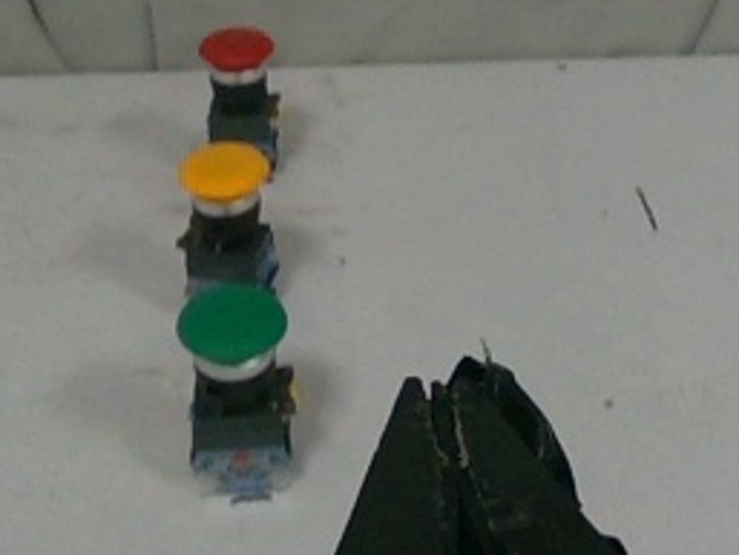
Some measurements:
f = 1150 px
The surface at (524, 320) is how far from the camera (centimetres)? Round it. around 52 cm
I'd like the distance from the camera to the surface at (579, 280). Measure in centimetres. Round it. around 54 cm
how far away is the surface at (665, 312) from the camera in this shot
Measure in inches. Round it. around 21 in
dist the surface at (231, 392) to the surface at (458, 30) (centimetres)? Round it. around 36 cm
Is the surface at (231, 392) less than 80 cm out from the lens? yes
